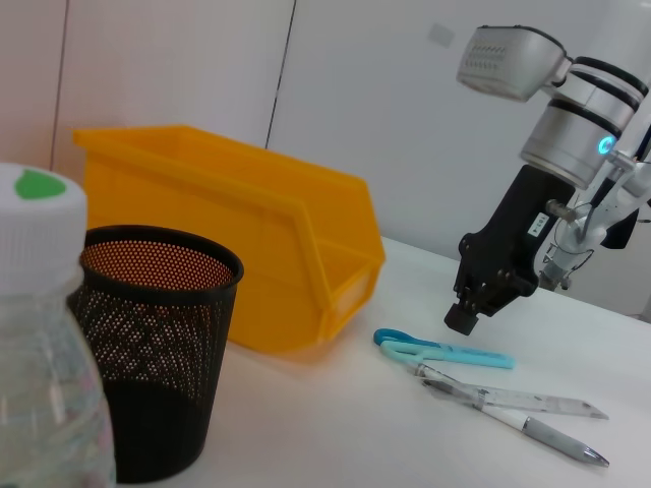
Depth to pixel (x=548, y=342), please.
60.1 cm.
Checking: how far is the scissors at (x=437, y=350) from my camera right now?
50.9 cm.
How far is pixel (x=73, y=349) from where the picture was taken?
13.3 cm.
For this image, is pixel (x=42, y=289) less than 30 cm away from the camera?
Yes.
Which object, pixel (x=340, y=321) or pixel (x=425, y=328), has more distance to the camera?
Pixel (x=425, y=328).
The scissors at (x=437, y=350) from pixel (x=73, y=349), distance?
40.9 cm.
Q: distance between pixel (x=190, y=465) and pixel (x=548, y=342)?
40.0 cm.
